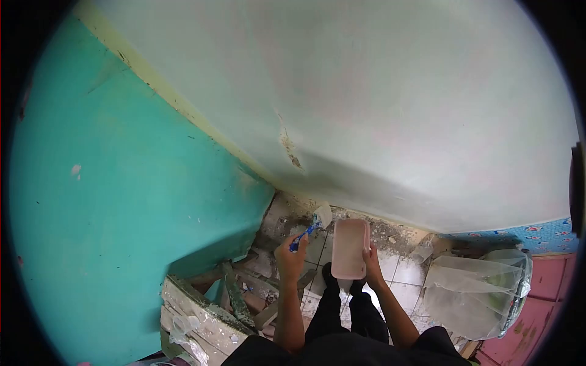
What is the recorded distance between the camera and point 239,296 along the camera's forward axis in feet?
2.24

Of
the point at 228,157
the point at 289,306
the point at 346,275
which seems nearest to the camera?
the point at 289,306

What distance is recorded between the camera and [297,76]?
26.6 cm

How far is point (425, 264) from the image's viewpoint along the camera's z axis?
116.4cm

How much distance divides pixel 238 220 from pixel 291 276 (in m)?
0.78

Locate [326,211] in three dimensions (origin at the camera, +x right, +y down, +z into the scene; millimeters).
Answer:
(84, 62, 537)

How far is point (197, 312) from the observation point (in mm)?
497

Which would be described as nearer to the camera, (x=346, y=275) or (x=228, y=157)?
(x=346, y=275)

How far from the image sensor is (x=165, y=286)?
0.55m

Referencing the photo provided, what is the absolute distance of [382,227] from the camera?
1309 mm

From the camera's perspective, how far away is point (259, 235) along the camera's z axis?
149.2 cm

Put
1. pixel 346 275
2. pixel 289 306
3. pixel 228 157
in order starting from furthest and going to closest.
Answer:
1. pixel 228 157
2. pixel 346 275
3. pixel 289 306

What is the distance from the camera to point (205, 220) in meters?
0.82

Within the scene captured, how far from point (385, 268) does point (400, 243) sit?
0.748ft

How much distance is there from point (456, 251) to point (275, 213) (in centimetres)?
159.8

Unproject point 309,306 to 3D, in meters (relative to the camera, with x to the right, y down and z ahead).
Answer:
(0.095, 0.902, 1.255)

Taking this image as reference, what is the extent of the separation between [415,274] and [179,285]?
155.2cm

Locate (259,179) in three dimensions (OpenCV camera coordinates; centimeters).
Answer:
(-23.8, -6.5, 117.1)

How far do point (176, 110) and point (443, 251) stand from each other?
1.90 meters

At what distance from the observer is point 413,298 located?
3.658 feet

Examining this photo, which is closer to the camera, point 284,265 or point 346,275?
point 284,265

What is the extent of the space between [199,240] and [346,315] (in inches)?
47.02
